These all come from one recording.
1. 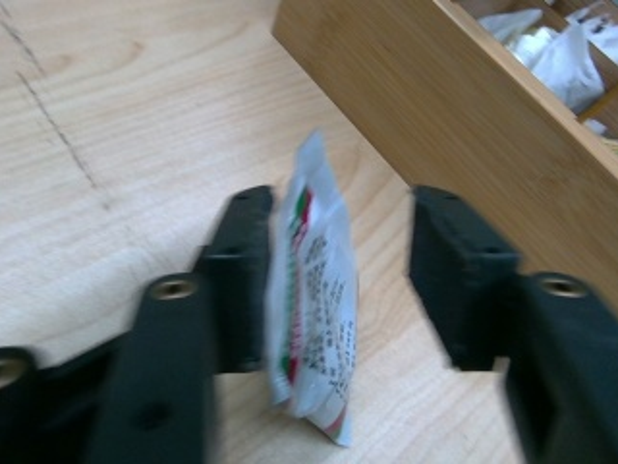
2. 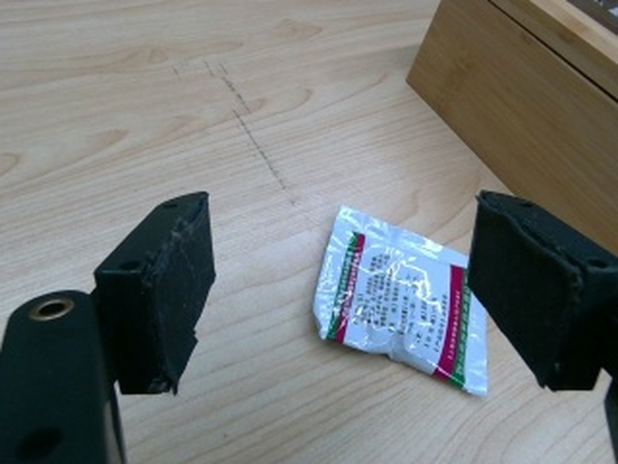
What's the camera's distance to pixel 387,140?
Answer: 255 millimeters, roughly.
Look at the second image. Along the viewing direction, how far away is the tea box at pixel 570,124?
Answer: That's 207 millimeters.
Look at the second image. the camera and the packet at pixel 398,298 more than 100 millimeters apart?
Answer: yes
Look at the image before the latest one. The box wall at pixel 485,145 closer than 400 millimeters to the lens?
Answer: yes
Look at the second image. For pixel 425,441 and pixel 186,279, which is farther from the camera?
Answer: Pixel 425,441 is deeper.
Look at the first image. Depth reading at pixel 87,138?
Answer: 166 millimeters from the camera.
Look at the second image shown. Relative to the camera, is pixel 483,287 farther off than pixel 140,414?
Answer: no
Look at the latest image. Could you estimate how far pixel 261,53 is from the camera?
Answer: Close to 279 millimeters.
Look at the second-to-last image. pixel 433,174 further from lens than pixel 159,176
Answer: yes
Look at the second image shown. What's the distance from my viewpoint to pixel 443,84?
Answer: About 267 millimeters from the camera.
